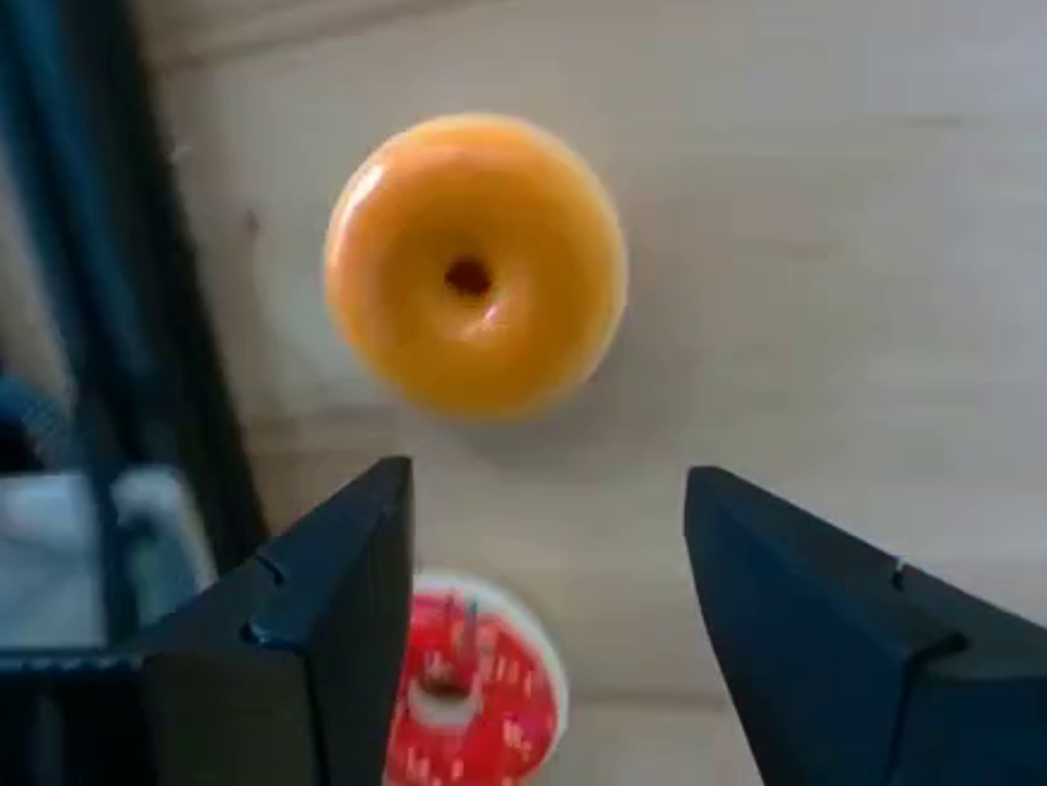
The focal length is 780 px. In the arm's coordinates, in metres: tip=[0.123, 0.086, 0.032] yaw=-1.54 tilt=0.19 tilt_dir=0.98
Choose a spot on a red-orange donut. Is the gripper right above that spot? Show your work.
Red-orange donut: pixel (471, 688)
Spot straight below the gripper: (576, 413)
Offset right in the image ≈ -0.019 m
Offset up in the image ≈ -0.053 m
Image right, in the arm's axes = (cos(yaw), sin(yaw)) = (cos(-1.54), sin(-1.54)) = (0.031, -1.000)
Image up, in the arm's axes = (-sin(yaw), cos(yaw)) = (1.000, 0.031)
Move = offset right * image right + offset up * image up = -0.019 * (0.031, -1.000) + (-0.053) * (1.000, 0.031) = (-0.054, 0.017) m
New position = tip + move = (0.123, 0.086) + (-0.054, 0.017) = (0.069, 0.103) m
Length of the move = sqrt((-0.054)^2 + 0.017^2) = 0.057 m
Lined up (within 0.02 m)? 0.057 >= 0.02, so no
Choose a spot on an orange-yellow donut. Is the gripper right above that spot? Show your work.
Orange-yellow donut: pixel (476, 263)
Spot straight below the gripper: (576, 413)
Offset right in the image ≈ -0.016 m
Offset up in the image ≈ 0.031 m
Image right, in the arm's axes = (cos(yaw), sin(yaw)) = (cos(-1.54), sin(-1.54)) = (0.031, -1.000)
Image up, in the arm's axes = (-sin(yaw), cos(yaw)) = (1.000, 0.031)
Move = offset right * image right + offset up * image up = -0.016 * (0.031, -1.000) + 0.031 * (1.000, 0.031) = (0.031, 0.017) m
New position = tip + move = (0.123, 0.086) + (0.031, 0.017) = (0.154, 0.103) m
Length of the move = sqrt(0.031^2 + 0.017^2) = 0.035 m
Lined up (within 0.02 m)? 0.035 >= 0.02, so no
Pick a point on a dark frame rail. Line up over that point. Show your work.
Dark frame rail: pixel (102, 282)
Spot straight below the gripper: (576, 413)
Offset right in the image ≈ -0.087 m
Offset up in the image ≈ 0.025 m
Image right, in the arm's axes = (cos(yaw), sin(yaw)) = (cos(-1.54), sin(-1.54)) = (0.031, -1.000)
Image up, in the arm's axes = (-sin(yaw), cos(yaw)) = (1.000, 0.031)
Move = offset right * image right + offset up * image up = -0.087 * (0.031, -1.000) + 0.025 * (1.000, 0.031) = (0.022, 0.088) m
New position = tip + move = (0.123, 0.086) + (0.022, 0.088) = (0.145, 0.174) m
Length of the move = sqrt(0.022^2 + 0.088^2) = 0.091 m
Already lined up (within 0.02 m)? 0.091 >= 0.02, so no
